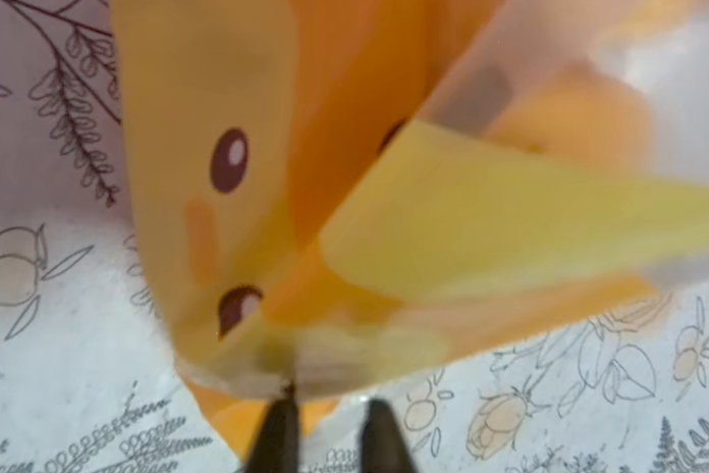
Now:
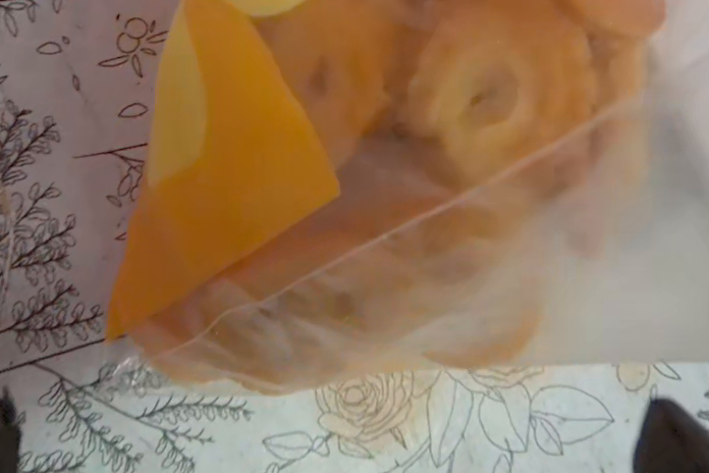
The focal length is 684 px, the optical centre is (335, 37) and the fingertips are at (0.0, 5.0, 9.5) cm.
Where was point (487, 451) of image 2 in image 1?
[572, 373]
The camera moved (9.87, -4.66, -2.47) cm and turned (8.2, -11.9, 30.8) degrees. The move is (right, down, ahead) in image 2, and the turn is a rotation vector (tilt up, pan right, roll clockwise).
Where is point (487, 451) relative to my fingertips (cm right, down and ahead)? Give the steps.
In image 1: (572, 373)
Lens distortion: small
Corrected for the turn = (572, 373) rotated by (-8.2, 11.9, -30.8) degrees = (972, 301)
Shift in x = 972 - 487 = 485 px
Pixels from centre = 972 - 335 = 637 px
Depth = (focal length × move right - pixels from centre × move ahead) / shift = (684 × 9.87 - 637 × (-2.47)) / 485 = (6751.08 - (-1573.39)) / 485 = 8324.47 / 485 = 17.2 cm
Right of the camera ≈ 3.9 cm
Down from the camera ≈ 9.7 cm
From the fingertips = (right, down, depth) - fingertips = (3.9, 9.7, 17.2) - (0.0, 5.0, 9.5) = (3.9, 4.7, 7.7) cm
Between the fingers? no
